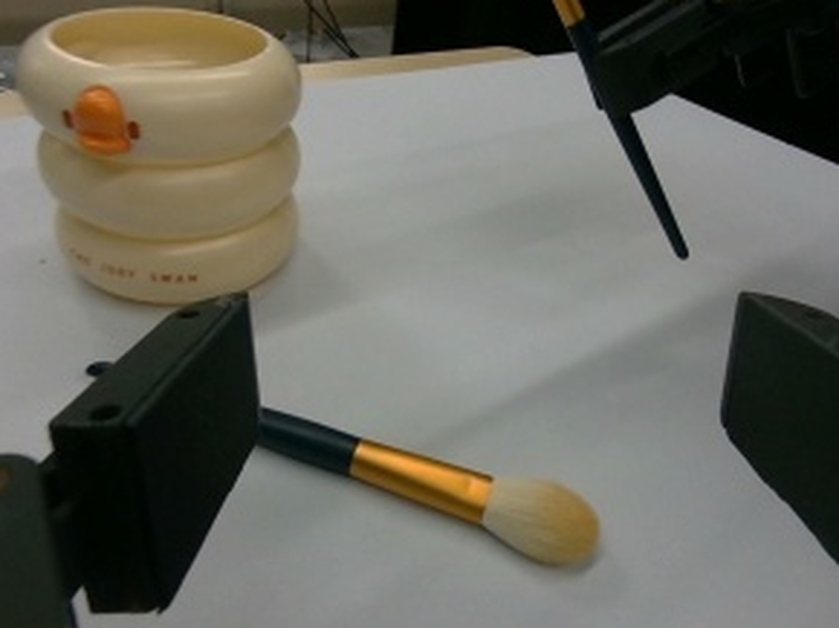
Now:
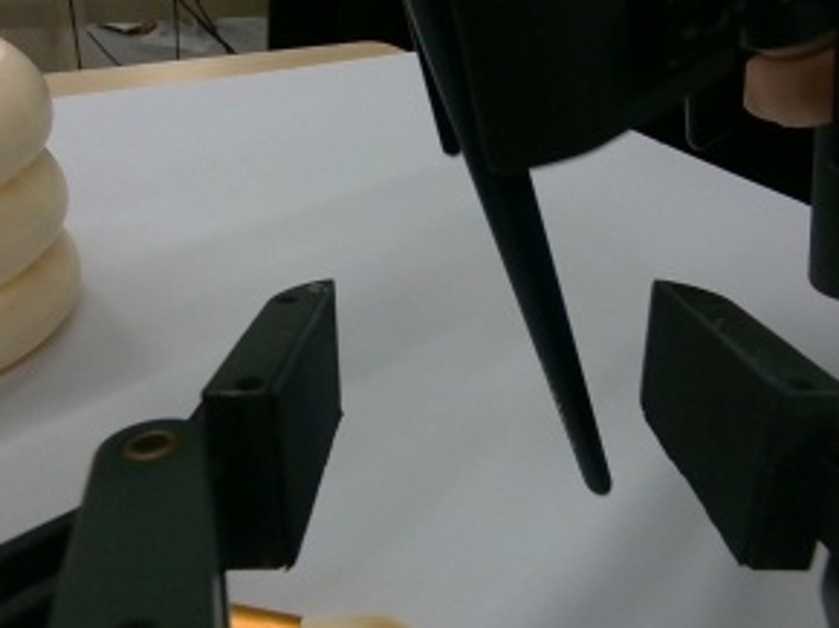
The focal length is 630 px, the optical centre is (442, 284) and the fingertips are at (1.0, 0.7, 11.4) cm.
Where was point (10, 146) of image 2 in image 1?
[276, 112]
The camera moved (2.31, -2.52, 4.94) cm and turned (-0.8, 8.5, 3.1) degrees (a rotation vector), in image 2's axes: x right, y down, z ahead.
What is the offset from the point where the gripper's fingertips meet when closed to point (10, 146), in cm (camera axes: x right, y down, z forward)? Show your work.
Same point in image 1: (276, 112)
Lens distortion: small
Without the rotation = (276, 112) rotated by (0.8, -8.5, -3.1) degrees = (160, 105)
Disparity in x = 160 - 10 = 150 px
Pixels from centre = 160 - 442 = -282 px
Depth = (focal length * move right - pixels from centre * move ahead) / disparity = (630 * 2.31 - (-282) * 4.94) / 150 = (1455.3 - (-1393.08)) / 150 = 2848.38 / 150 = 19.0 cm
Right of the camera: about -13.2 cm
Down from the camera: about -4.2 cm
Offset = (right, down, depth) - fingertips = (-13.2, -4.2, 19.0) - (1.0, 0.7, 11.4) = (-14.2, -4.9, 7.6) cm
Between the fingers? no
